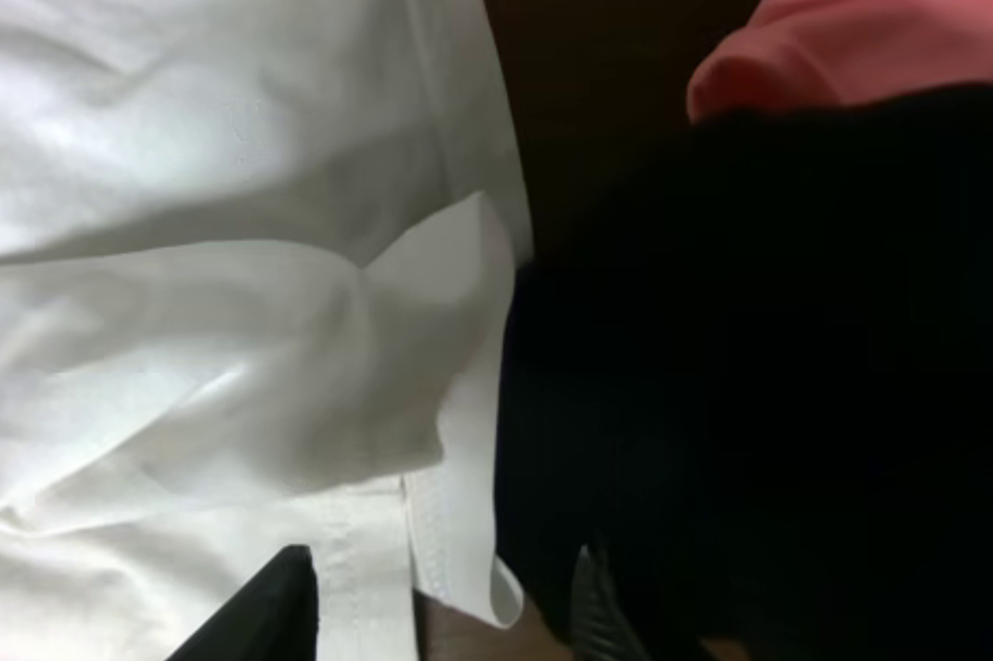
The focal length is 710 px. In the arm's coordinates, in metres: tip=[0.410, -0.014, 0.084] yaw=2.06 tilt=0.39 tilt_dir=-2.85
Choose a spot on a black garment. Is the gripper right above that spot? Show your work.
Black garment: pixel (824, 389)
Spot straight below the gripper: (421, 476)
Gap right in the picture ≈ 0.072 m
Gap up in the picture ≈ 0.025 m
Picture right, in the arm's axes = (cos(yaw), sin(yaw)) = (cos(2.06), sin(2.06)) = (-0.470, 0.883)
Picture up, in the arm's axes = (-sin(yaw), cos(yaw)) = (-0.883, -0.470)
Move = gap right × picture right + gap up × picture up = 0.072 × (-0.470, 0.883) + 0.025 × (-0.883, -0.470) = (-0.056, 0.052) m
New position = tip + move = (0.410, -0.014) + (-0.056, 0.052) = (0.354, 0.038) m
Length of the move = √((-0.056)² + 0.052²) = 0.076 m
Lined up (within 0.02 m)? 0.076 ≥ 0.02, so no
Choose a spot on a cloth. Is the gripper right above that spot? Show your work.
Cloth: pixel (872, 29)
Spot straight below the gripper: (421, 476)
Gap right in the picture ≈ 0.092 m
Gap up in the picture ≈ 0.098 m
Picture right, in the arm's axes = (cos(yaw), sin(yaw)) = (cos(2.06), sin(2.06)) = (-0.470, 0.883)
Picture up, in the arm's axes = (-sin(yaw), cos(yaw)) = (-0.883, -0.470)
Move = gap right × picture right + gap up × picture up = 0.092 × (-0.470, 0.883) + 0.098 × (-0.883, -0.470) = (-0.130, 0.035) m
New position = tip + move = (0.410, -0.014) + (-0.130, 0.035) = (0.280, 0.021) m
Length of the move = √((-0.130)² + 0.035²) = 0.135 m
Lined up (within 0.02 m)? 0.135 ≥ 0.02, so no
